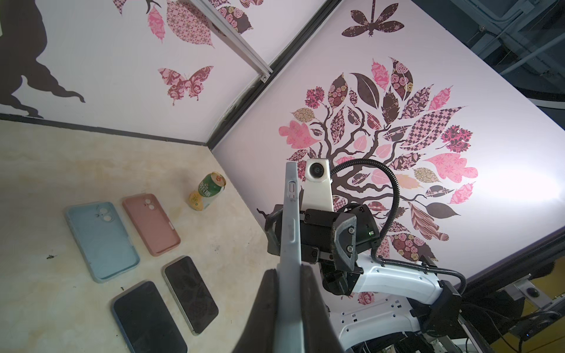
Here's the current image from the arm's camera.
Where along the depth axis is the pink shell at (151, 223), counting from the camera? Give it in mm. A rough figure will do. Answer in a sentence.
Seen from the camera, the pink shell at (151, 223) lies at a depth of 476 mm.

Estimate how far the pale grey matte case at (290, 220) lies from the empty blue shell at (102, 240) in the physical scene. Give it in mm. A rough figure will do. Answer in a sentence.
The segment joining the empty blue shell at (102, 240) and the pale grey matte case has a length of 451 mm.

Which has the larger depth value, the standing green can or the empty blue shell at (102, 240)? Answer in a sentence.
When the standing green can and the empty blue shell at (102, 240) are compared by camera distance, the farther is the standing green can.

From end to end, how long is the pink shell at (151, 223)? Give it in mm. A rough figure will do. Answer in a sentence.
Physically, the pink shell at (151, 223) is about 155 mm in length.

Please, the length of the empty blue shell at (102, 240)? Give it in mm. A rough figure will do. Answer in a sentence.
Based on the photo, the length of the empty blue shell at (102, 240) is estimated at 152 mm.

